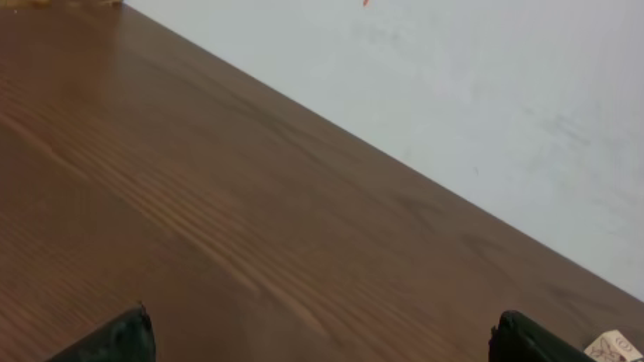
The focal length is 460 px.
### how much do we shift the wrist sideways to center the fingers on the yellowish block at column 612, row 352
(in centimetres)
26.8 centimetres to the right

### In the gripper's frame, what's the up/down move from the current aim to the yellowish block at column 612, row 352 (centimetres)?
26.1 centimetres down

### Camera-to-yellowish block at column 612, row 352 range (centimetres)?
approximately 41.8 centimetres

